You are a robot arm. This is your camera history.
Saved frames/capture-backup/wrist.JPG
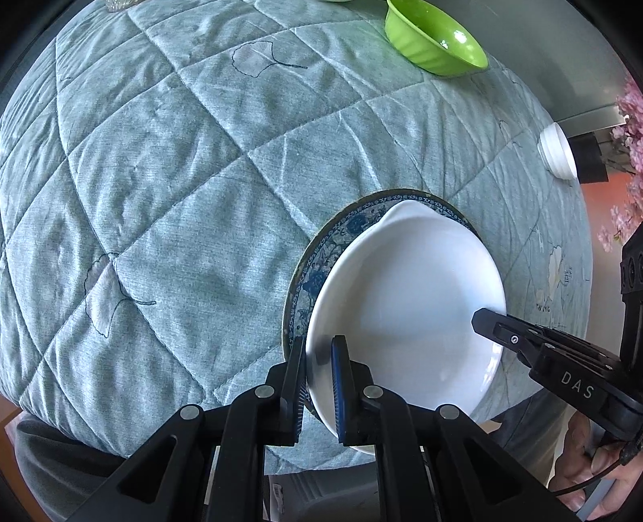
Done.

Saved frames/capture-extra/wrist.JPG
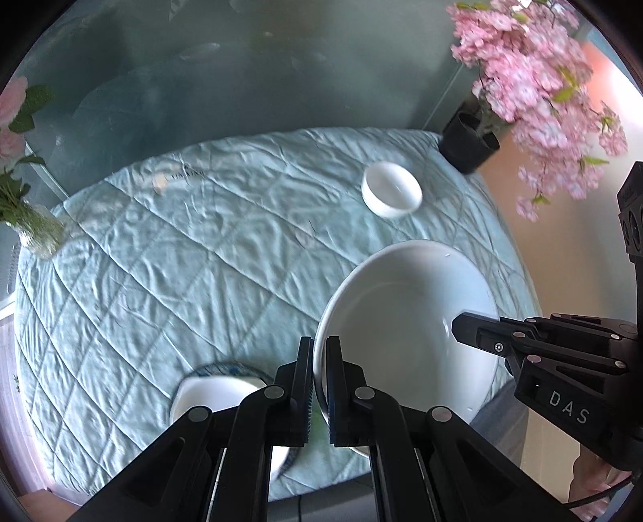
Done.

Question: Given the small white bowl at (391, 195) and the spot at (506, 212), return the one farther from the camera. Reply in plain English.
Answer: Between the small white bowl at (391, 195) and the spot at (506, 212), the greater distance from the camera belongs to the spot at (506, 212).

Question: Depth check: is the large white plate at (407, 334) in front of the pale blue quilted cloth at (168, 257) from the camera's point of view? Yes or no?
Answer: yes

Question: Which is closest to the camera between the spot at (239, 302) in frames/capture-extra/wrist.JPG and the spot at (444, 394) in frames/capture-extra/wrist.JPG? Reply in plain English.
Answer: Comparing the spot at (239, 302) in frames/capture-extra/wrist.JPG and the spot at (444, 394) in frames/capture-extra/wrist.JPG, the smaller distance from the camera belongs to the spot at (444, 394) in frames/capture-extra/wrist.JPG.

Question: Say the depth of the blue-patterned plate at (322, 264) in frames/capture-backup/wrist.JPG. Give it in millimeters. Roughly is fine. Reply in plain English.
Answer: Measured from the camera, the blue-patterned plate at (322, 264) in frames/capture-backup/wrist.JPG is 135 millimetres away.

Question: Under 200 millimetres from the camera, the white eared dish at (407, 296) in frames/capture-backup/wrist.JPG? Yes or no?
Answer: yes

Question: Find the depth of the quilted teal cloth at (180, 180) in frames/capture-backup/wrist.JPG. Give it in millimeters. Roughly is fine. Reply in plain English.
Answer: From where the picture was taken, the quilted teal cloth at (180, 180) in frames/capture-backup/wrist.JPG is about 125 millimetres away.

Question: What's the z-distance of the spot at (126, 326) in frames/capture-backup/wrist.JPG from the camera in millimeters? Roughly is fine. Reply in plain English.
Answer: The spot at (126, 326) in frames/capture-backup/wrist.JPG lies at roughly 111 millimetres from the camera.

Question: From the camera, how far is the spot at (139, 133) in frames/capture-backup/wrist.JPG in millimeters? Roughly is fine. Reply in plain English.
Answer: The estimated depth of the spot at (139, 133) in frames/capture-backup/wrist.JPG from the camera is 115 millimetres.

